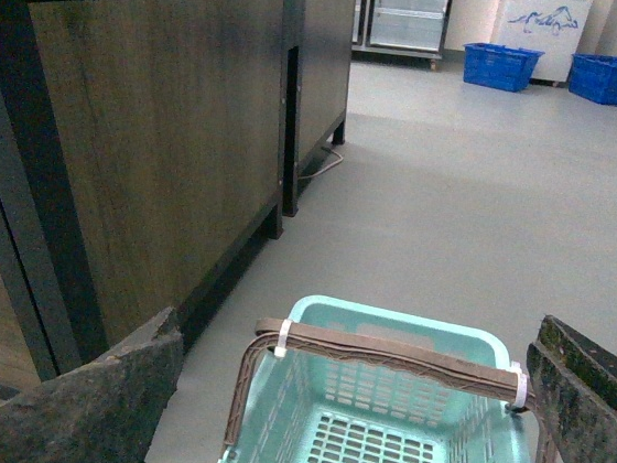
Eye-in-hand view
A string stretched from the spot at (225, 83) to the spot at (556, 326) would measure 0.676 m.
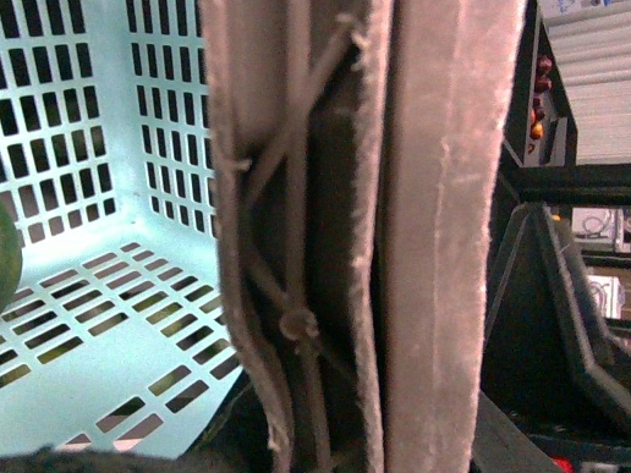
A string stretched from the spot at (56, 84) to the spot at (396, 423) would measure 0.302 m.
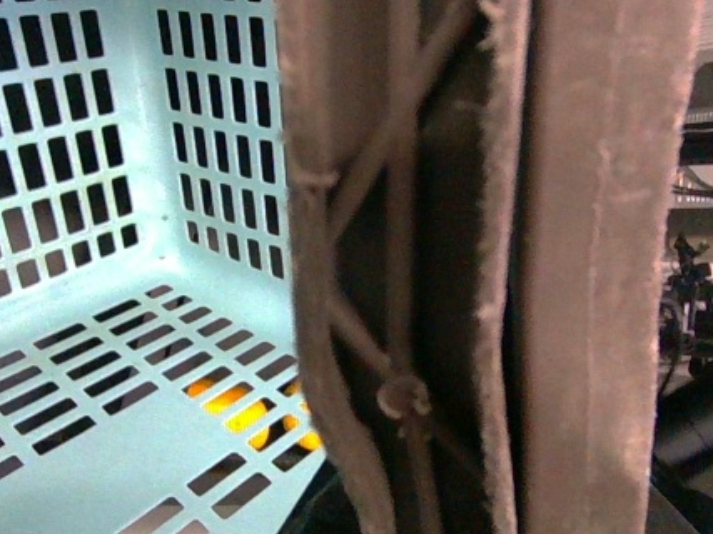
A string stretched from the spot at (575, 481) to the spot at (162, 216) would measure 0.327 m.
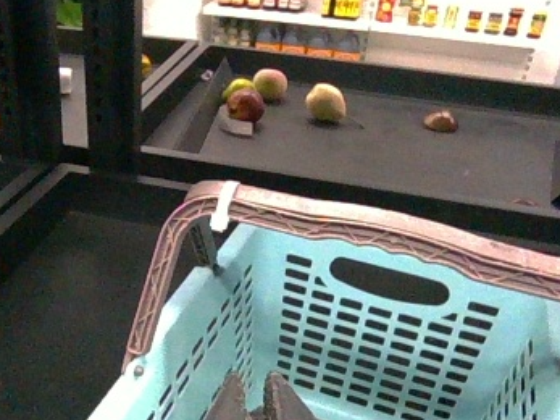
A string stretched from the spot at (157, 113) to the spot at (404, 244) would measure 1.034 m.
